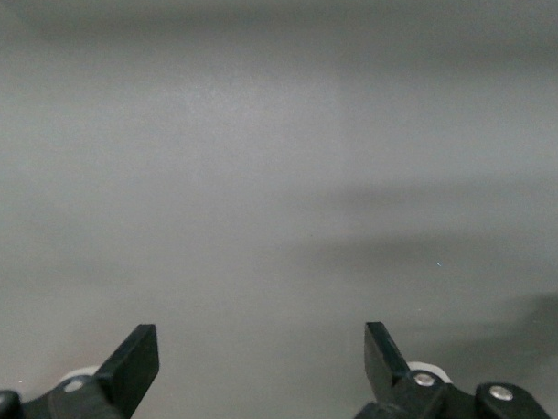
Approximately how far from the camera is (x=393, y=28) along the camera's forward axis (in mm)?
454

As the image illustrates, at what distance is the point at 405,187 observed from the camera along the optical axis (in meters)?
0.50

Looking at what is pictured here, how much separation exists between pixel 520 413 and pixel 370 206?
0.43 metres

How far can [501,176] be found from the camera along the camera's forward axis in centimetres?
48.3

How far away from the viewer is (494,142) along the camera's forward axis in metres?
0.47

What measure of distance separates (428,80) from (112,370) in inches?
19.09

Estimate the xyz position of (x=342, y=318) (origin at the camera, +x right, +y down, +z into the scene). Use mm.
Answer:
(98, 169, 546)

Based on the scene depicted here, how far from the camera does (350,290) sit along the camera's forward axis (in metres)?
0.54

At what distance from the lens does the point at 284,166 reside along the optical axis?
1.650 ft

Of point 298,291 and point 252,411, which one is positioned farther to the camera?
point 252,411

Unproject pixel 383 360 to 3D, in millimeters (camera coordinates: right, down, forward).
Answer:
(35, 51, 118)

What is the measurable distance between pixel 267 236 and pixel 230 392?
281 millimetres

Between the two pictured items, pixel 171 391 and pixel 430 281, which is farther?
pixel 171 391

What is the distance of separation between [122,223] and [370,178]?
0.38 metres

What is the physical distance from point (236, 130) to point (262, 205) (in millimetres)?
112

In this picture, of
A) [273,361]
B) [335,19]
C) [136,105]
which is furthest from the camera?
[273,361]

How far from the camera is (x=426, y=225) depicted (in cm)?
50.5

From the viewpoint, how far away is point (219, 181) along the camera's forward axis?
514 mm

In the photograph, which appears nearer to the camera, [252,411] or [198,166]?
[198,166]

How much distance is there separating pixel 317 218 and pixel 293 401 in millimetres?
316

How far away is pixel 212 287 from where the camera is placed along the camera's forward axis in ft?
1.81

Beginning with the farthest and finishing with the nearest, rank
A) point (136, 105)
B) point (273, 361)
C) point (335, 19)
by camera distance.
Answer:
point (273, 361), point (136, 105), point (335, 19)

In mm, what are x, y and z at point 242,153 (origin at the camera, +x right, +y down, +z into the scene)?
(-51, -79, 503)
